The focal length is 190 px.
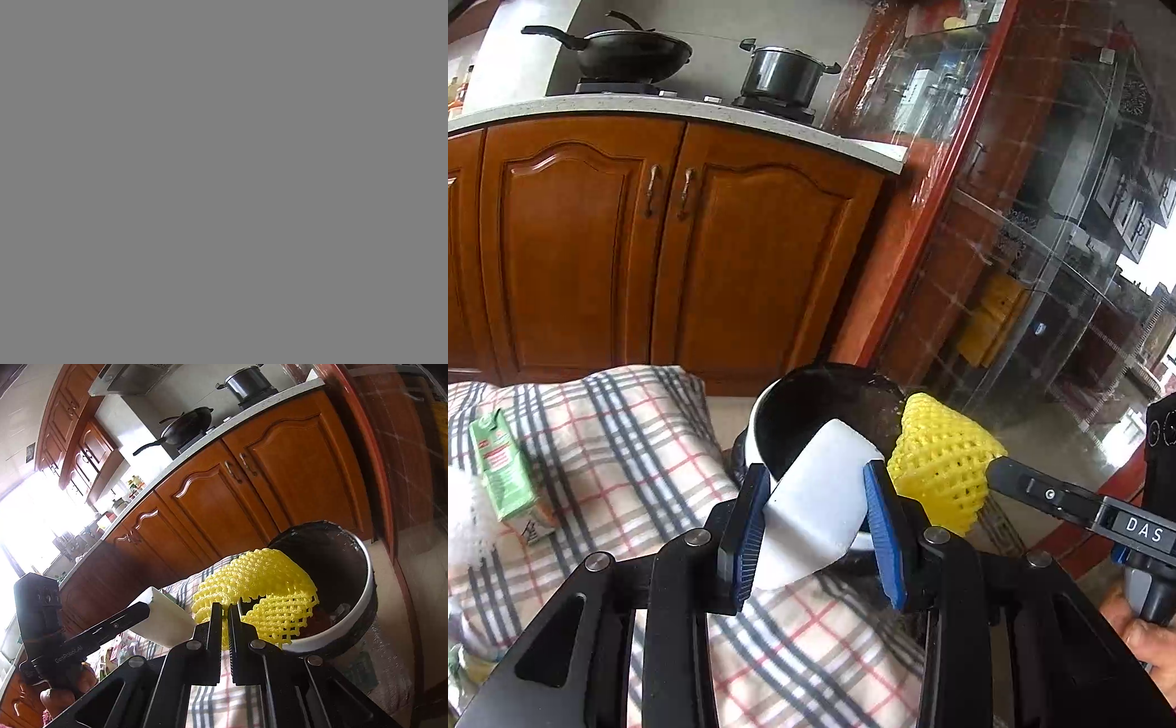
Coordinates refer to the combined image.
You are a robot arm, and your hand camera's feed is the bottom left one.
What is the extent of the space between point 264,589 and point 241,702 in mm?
138

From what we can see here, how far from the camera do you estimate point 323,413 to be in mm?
467

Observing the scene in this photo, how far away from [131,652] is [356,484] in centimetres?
90.5

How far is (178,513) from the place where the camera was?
0.958 metres

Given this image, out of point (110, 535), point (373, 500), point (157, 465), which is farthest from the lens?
point (110, 535)

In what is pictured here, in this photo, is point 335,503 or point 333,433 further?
point 335,503

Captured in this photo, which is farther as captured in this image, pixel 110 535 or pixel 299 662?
pixel 110 535

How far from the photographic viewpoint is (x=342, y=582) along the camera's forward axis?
0.282 metres

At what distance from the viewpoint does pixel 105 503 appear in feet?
6.194

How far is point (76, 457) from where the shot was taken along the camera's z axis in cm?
117.8

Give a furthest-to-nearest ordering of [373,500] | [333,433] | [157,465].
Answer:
[157,465], [373,500], [333,433]

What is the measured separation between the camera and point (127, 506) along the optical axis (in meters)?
1.041

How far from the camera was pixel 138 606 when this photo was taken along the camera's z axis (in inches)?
6.51

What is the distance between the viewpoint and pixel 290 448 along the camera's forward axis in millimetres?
599

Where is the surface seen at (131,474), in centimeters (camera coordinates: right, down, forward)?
(-85.2, -68.0, 151.0)

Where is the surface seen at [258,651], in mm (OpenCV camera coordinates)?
(16, 47, 73)

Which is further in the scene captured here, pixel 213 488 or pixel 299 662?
pixel 213 488

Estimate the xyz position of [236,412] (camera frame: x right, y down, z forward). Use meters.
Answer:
(0.080, -0.874, 0.989)

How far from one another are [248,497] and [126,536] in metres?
0.934

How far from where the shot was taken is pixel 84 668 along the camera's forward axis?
119mm

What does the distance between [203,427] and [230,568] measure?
97.7cm

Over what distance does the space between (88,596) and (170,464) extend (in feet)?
3.959

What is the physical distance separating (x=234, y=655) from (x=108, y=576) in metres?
1.637
